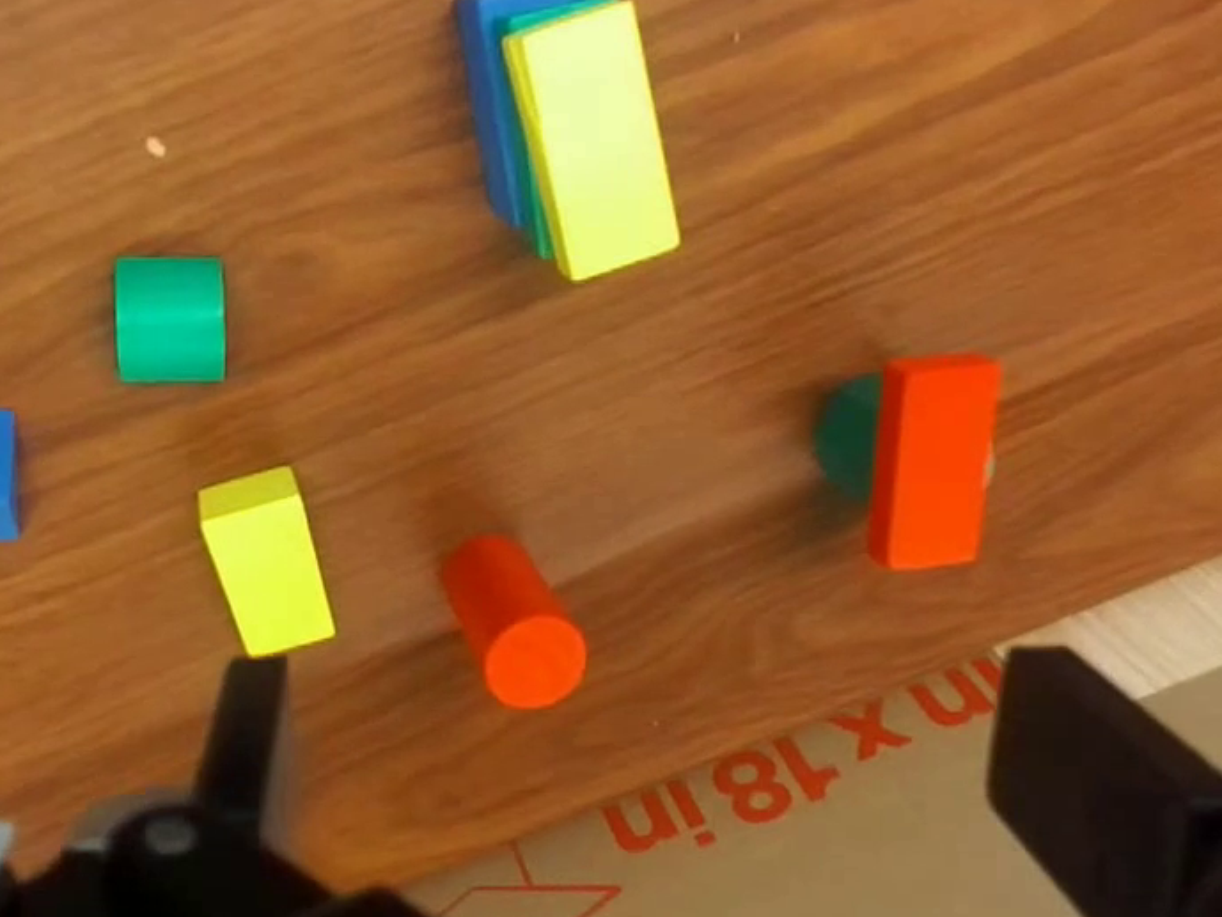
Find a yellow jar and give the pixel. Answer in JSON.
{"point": null}

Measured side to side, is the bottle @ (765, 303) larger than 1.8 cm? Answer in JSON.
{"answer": null}

